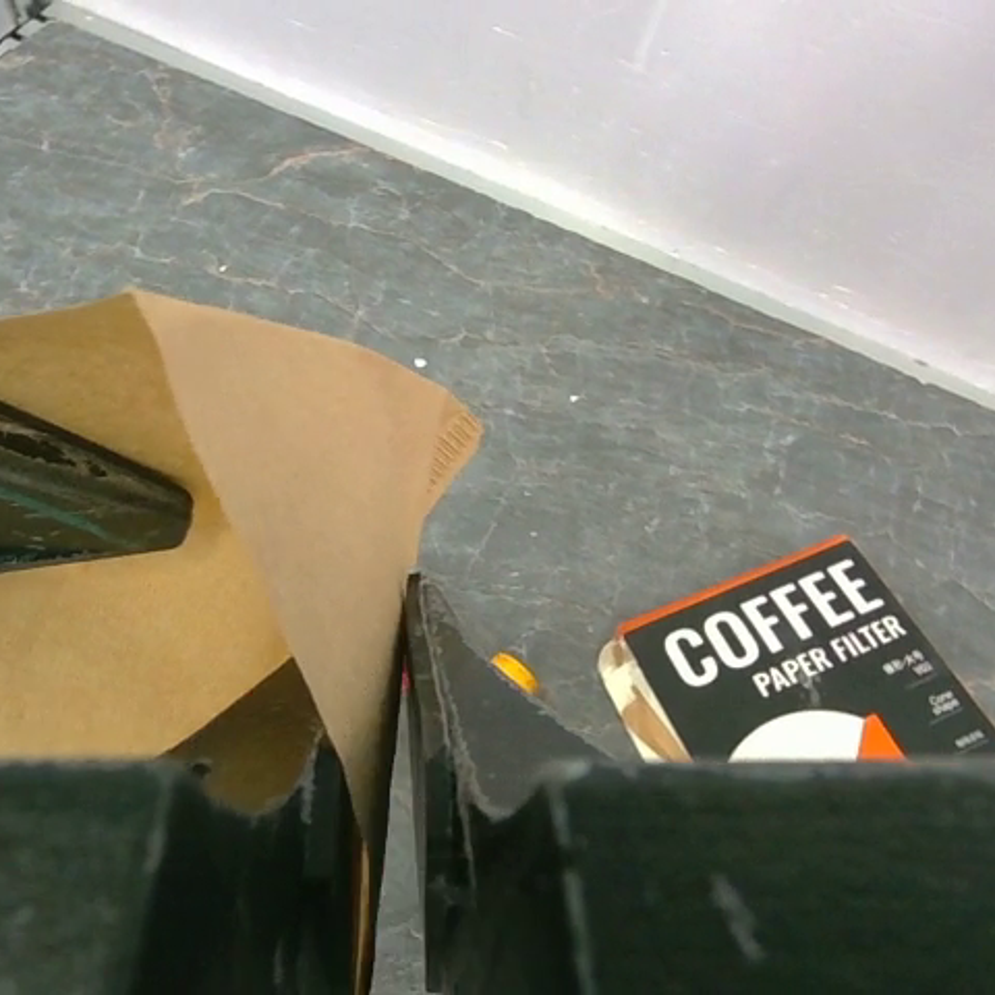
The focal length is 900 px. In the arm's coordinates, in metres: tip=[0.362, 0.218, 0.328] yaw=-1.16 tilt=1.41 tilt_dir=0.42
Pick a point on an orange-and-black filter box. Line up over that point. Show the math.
Orange-and-black filter box: at (811, 662)
Where the gripper would land: (388, 601)
Offset right in the image ≈ 0.181 m
Offset up in the image ≈ 0.079 m (measured parallel to the ground, though from here the point appears below the landing spot)
Image right, in the arm's axes = (cos(yaw), sin(yaw)) = (cos(-1.16), sin(-1.16)) = (0.399, -0.917)
Image up, in the arm's axes = (-sin(yaw), cos(yaw)) = (0.917, 0.399)
Move = offset right * image right + offset up * image up = 0.181 * (0.399, -0.917) + 0.079 * (0.917, 0.399) = (0.145, -0.134) m
Goal = tip + move = (0.362, 0.218) + (0.145, -0.134) = (0.507, 0.084) m
Length of the move = sqrt(0.145^2 + (-0.134)^2) = 0.197 m
Lined up before the move (within 0.02 m)? 0.197 >= 0.02, so no
